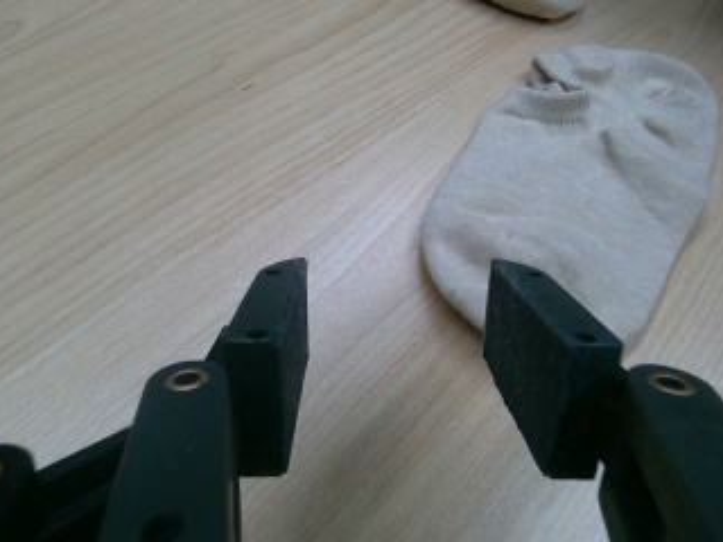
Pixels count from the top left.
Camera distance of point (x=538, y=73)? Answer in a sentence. Its depth is about 8.8 inches.
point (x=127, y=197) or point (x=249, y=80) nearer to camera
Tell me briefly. Looks like point (x=127, y=197).
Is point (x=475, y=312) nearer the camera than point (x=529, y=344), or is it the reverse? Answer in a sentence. Point (x=529, y=344) sits closer.
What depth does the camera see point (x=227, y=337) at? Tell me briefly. 2.9 inches from the camera.
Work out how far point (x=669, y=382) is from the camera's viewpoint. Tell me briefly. Somewhere near 2.7 inches.
